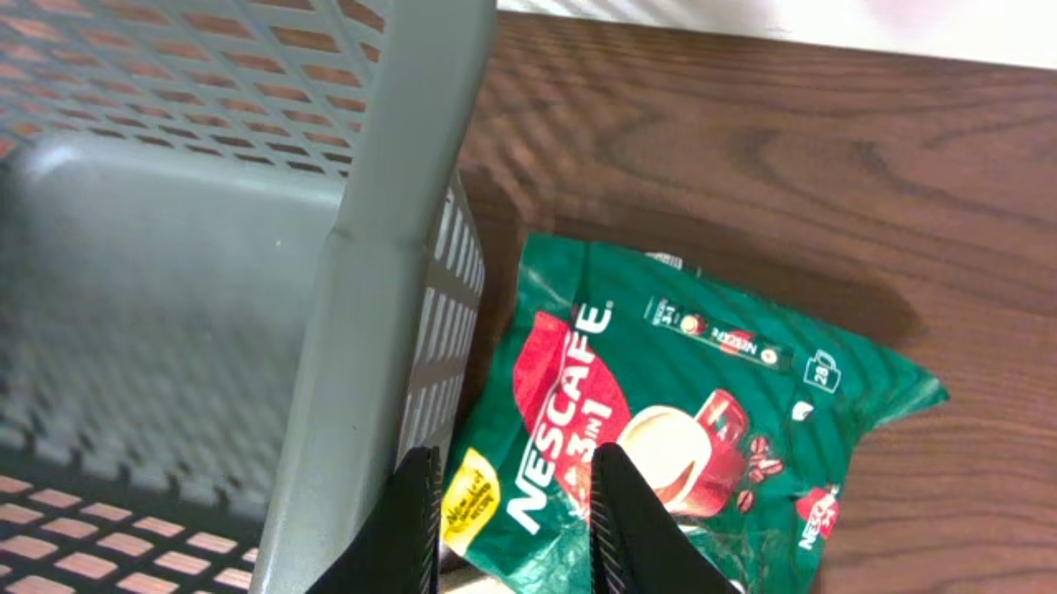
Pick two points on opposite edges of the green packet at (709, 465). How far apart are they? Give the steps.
True size ≈ 20.9 cm
Edge pixels: (487, 385), (838, 512)
Size in pixels = √((838 - 487)² + (512 - 385)²) = 373 px
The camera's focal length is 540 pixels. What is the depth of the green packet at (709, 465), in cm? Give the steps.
Depth = focal length · true size / size in pixels = 540 · 20.9 / 373 = 30.3 cm
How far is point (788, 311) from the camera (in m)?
0.29
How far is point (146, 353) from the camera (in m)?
0.35
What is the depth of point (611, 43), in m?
0.38
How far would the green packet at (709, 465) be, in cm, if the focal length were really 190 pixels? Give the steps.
Depth = focal length · true size / size in pixels = 190 · 20.9 / 373 = 10.6 cm
